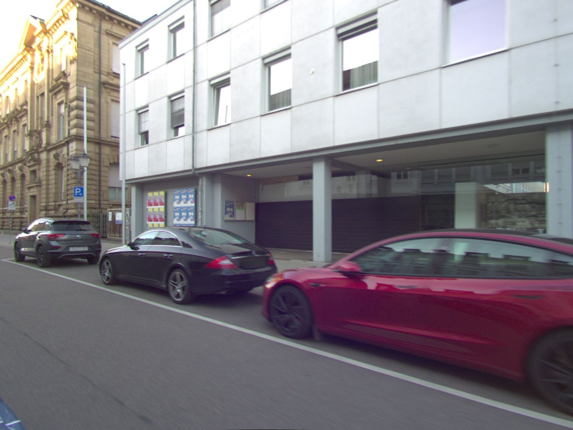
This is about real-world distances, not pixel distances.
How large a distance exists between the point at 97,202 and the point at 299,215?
18.2m

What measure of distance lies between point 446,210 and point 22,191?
38.5m

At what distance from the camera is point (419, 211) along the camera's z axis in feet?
41.9

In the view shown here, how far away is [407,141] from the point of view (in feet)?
33.0

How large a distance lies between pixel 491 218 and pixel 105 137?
86.6 feet

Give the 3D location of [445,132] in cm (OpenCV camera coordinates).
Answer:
(408, -206, 943)

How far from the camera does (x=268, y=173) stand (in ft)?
52.1

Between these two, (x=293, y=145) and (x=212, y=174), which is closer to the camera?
(x=293, y=145)

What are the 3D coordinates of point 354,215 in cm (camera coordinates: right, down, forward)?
(269, 1, 1435)

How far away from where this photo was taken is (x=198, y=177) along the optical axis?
52.2 feet

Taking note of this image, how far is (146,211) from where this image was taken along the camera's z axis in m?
19.8

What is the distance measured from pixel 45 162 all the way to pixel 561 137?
33.5 metres

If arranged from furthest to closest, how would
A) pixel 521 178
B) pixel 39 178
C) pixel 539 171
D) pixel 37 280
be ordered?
pixel 39 178 > pixel 521 178 > pixel 539 171 > pixel 37 280

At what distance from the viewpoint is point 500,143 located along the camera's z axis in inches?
399

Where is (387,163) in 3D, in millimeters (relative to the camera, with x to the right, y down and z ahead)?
(3665, -1810, 13244)

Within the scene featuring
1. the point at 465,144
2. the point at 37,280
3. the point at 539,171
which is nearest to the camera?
the point at 37,280

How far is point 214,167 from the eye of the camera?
15187 mm

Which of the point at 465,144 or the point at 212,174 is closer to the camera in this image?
the point at 465,144

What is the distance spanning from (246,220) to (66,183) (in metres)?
17.8

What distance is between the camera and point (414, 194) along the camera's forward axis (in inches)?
615

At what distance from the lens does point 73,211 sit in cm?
2510

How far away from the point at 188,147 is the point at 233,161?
3194mm

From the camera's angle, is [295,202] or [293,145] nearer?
[293,145]
